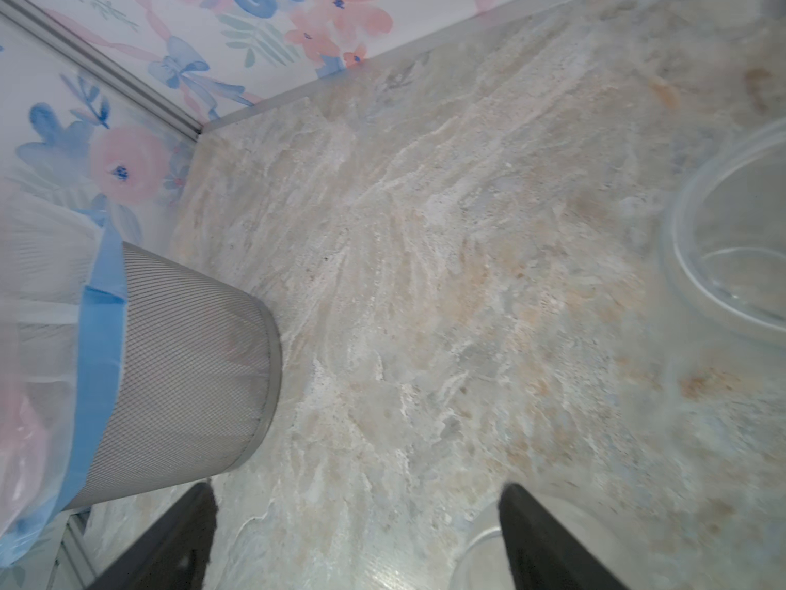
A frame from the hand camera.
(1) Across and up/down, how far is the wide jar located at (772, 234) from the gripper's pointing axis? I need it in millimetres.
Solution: 229 millimetres right; 33 millimetres up.
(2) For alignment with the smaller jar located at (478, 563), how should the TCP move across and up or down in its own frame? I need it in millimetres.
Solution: 80 millimetres right; 170 millimetres down.
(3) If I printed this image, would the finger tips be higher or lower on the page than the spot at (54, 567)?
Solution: Higher.
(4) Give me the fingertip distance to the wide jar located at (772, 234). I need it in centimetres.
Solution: About 26.5 centimetres.
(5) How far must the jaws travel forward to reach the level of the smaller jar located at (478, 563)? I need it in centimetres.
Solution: About 7.9 centimetres.
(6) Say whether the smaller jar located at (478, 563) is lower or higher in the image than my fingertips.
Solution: Lower.
